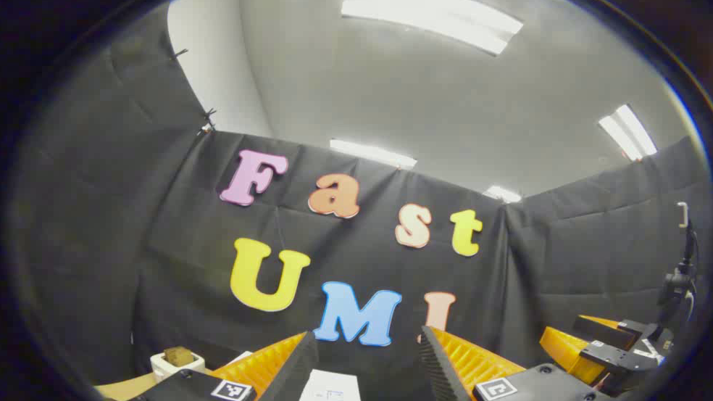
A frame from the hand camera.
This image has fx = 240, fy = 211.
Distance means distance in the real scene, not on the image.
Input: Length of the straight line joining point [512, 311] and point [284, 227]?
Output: Around 1.202 m, point to point.
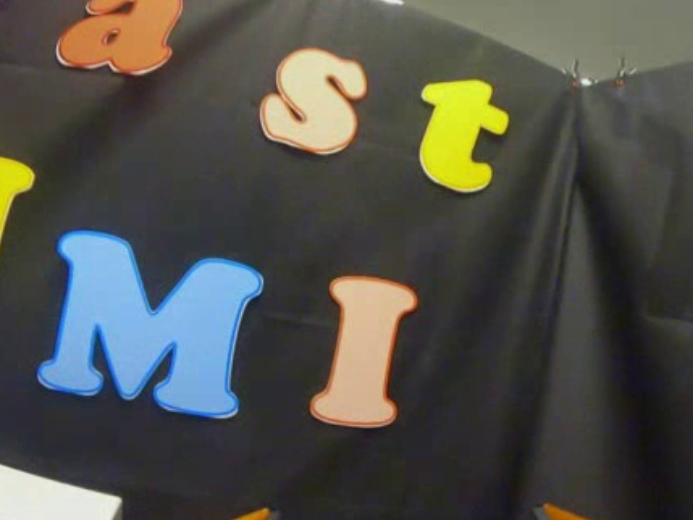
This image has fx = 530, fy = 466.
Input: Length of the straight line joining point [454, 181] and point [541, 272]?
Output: Around 0.255 m, point to point.
